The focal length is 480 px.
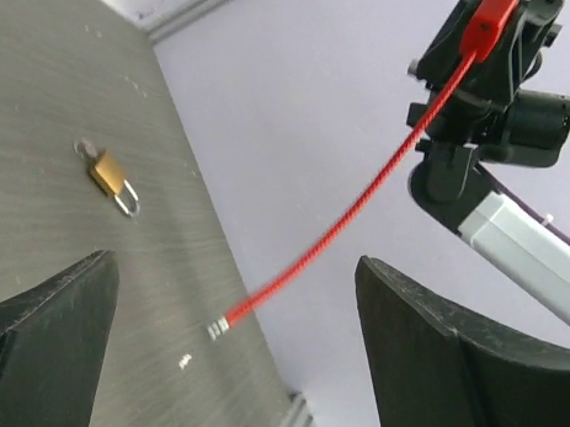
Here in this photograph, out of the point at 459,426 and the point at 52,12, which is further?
the point at 52,12

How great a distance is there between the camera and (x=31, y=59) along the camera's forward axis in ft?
1.601

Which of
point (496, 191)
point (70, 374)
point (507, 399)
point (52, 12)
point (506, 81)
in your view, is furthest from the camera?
point (52, 12)

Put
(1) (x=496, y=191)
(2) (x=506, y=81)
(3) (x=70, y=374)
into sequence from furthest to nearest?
(1) (x=496, y=191) > (2) (x=506, y=81) > (3) (x=70, y=374)

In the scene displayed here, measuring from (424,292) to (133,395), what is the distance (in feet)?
1.267

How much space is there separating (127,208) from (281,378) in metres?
0.407

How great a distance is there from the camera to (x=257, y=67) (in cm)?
88.0

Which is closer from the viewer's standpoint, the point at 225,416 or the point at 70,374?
the point at 70,374

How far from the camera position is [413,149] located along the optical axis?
81.9 centimetres

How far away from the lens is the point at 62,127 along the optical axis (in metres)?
0.492

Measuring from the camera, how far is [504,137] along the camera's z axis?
0.445 meters

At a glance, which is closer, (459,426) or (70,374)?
(459,426)

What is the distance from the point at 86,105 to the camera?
561 millimetres

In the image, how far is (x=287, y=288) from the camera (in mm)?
864

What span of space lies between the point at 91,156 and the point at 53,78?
0.099 m

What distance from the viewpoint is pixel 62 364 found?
95mm

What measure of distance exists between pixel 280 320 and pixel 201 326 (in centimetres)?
28.5

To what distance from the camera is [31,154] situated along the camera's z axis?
0.428 metres

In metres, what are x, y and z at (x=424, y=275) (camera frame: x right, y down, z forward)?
(0.227, 0.101, 0.816)

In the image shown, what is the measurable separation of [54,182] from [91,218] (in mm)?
53

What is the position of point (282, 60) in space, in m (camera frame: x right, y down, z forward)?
(-0.005, -0.275, 0.871)

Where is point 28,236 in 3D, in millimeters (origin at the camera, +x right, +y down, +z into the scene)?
(-212, 20, 382)

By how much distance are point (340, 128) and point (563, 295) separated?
477 mm
